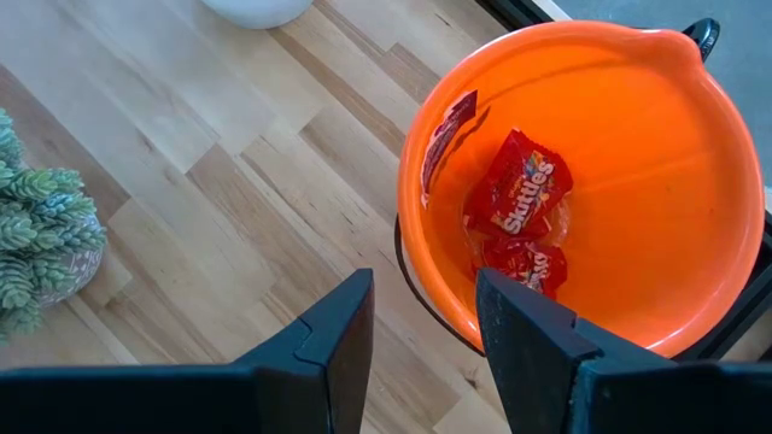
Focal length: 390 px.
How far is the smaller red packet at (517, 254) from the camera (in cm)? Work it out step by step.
True size ≈ 5.9 cm
Opposite edges: (489, 240), (564, 278)
Size in pixels = √((564 − 489)² + (278 − 240)²) = 84 px
Depth = focal length × true size ÷ size in pixels = 390 × 5.9 ÷ 84 = 27.4 cm
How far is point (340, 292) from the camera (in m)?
0.087
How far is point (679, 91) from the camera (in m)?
0.189
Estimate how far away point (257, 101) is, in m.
0.326
